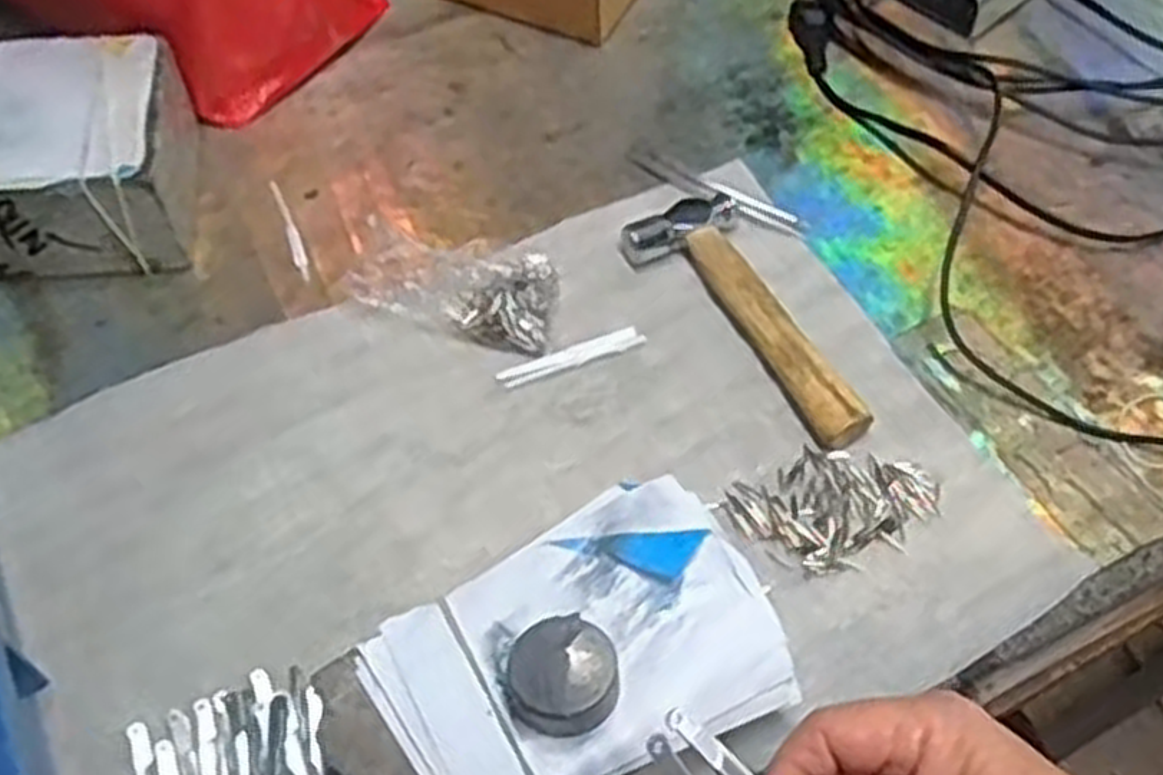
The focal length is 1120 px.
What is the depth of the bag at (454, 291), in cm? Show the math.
Opposite edges: (351, 274), (554, 317)
True span across the line of sight ~ 10.0 cm
Apparent span = sqrt((554 - 351)**2 + (317 - 274)**2) = 208 px
Depth = focal length * true span / apparent span = 1120 * 10.0 / 208 = 53.8 cm
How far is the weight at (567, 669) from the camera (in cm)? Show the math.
Opposite edges: (560, 615), (560, 739)
True span across the line of sight ~ 4.4 cm
Apparent span = 739 - 615 = 124 px
Depth = focal length * true span / apparent span = 1120 * 4.4 / 124 = 39.7 cm
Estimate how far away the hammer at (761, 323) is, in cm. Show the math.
Opposite edges: (677, 198), (837, 452)
True span across the line of sight ~ 14.4 cm
Apparent span = sqrt((837 - 677)**2 + (452 - 198)**2) = 300 px
Depth = focal length * true span / apparent span = 1120 * 14.4 / 300 = 53.8 cm
